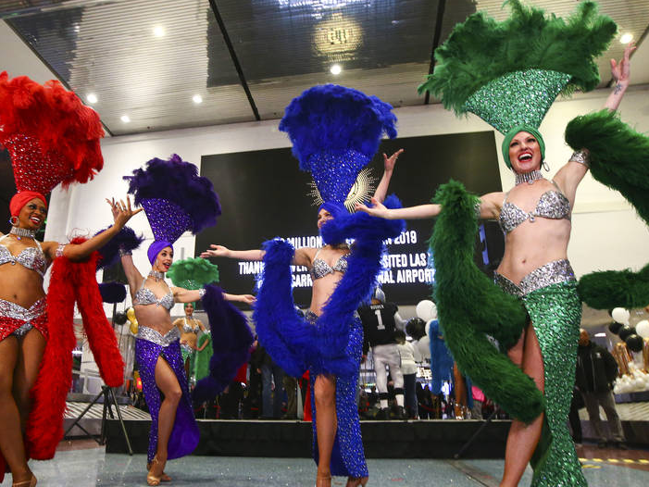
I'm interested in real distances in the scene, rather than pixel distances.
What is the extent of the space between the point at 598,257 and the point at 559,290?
24.3ft

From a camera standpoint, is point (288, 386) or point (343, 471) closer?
point (343, 471)

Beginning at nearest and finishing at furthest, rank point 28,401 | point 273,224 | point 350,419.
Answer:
point 28,401, point 350,419, point 273,224

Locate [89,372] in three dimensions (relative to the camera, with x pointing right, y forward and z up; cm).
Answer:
(-508, 1054, -279)

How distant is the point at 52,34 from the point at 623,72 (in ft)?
26.6

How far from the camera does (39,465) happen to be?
436 cm

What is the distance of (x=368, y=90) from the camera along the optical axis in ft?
31.7

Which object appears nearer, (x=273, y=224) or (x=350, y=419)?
(x=350, y=419)

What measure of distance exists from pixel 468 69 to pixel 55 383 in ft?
8.71

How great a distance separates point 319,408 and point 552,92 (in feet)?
6.71

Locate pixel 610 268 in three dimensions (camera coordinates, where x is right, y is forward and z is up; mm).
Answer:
(4782, 8832, -427)

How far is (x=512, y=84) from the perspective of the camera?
2522mm

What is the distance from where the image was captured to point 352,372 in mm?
2945

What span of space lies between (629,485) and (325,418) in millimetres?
2005

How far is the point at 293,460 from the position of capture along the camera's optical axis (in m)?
5.45

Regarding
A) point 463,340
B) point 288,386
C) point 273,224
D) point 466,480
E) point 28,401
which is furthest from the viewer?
point 273,224

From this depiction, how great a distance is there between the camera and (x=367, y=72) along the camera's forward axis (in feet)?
29.9

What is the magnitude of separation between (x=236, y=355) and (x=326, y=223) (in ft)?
5.27

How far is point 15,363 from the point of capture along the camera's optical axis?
2.47 metres

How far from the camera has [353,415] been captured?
304cm

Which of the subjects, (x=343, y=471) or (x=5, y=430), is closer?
(x=5, y=430)

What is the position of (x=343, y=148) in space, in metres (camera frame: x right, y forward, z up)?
(0.11, 3.25, 0.60)

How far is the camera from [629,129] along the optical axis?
236cm
